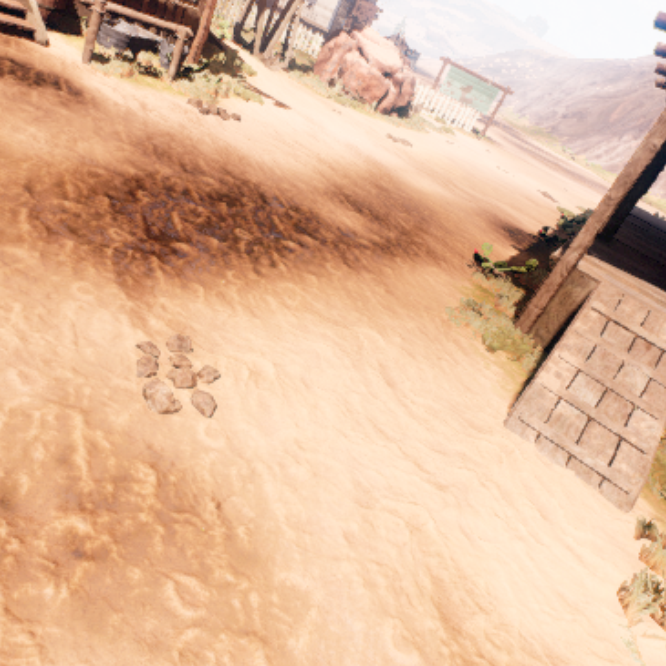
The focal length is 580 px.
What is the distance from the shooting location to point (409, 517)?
11.1 feet

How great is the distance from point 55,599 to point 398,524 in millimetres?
1793

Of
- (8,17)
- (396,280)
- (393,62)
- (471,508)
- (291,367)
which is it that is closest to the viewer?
(471,508)

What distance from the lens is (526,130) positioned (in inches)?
2239

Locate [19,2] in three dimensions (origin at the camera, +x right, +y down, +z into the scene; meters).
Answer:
(-4.66, -4.89, 8.44)

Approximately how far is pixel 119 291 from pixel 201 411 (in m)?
1.21

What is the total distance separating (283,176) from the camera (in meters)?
8.09

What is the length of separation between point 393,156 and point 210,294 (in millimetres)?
9719

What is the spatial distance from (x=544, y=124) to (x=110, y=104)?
61781 mm

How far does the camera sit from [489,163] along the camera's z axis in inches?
794

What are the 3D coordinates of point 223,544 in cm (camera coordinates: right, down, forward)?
(-50, 96, 265)

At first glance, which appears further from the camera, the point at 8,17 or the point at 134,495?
the point at 8,17

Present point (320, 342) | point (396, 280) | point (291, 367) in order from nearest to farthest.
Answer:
point (291, 367)
point (320, 342)
point (396, 280)

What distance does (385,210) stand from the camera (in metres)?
8.91

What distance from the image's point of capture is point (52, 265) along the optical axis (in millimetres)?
3890

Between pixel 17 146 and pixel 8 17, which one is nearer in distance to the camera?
pixel 17 146

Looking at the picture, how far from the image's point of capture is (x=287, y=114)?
12050 millimetres

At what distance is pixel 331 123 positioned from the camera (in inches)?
523

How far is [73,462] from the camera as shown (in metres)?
2.65

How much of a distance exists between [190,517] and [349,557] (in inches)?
32.2

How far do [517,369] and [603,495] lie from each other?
163 centimetres

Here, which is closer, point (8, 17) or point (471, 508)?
point (471, 508)

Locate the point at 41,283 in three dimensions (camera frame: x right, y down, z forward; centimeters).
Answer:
(-187, -32, 366)
